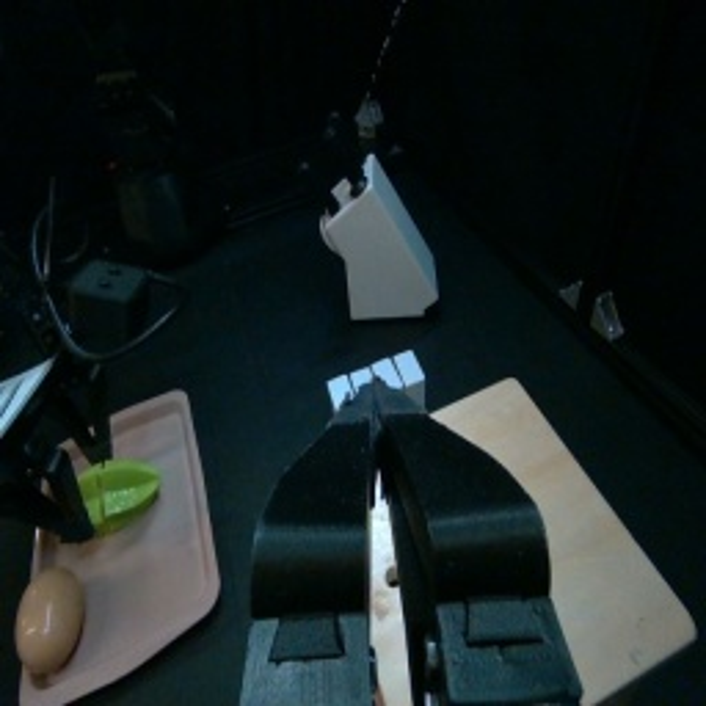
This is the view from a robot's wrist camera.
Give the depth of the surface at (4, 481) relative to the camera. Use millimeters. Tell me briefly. From where the picture was taken, the surface at (4, 481) is about 296 millimeters away.
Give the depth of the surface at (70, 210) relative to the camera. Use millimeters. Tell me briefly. From where the picture was taken, the surface at (70, 210) is about 784 millimeters away.
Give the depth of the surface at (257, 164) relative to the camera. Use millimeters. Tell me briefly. From where the picture was taken, the surface at (257, 164) is about 870 millimeters away.
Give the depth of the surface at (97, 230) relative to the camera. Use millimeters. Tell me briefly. From where the picture was taken, the surface at (97, 230) is about 789 millimeters away.
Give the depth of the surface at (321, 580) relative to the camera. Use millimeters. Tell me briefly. From where the picture was taken, the surface at (321, 580) is about 72 millimeters away.
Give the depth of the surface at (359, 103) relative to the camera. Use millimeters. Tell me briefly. From where the picture was taken, the surface at (359, 103) is about 919 millimeters away.
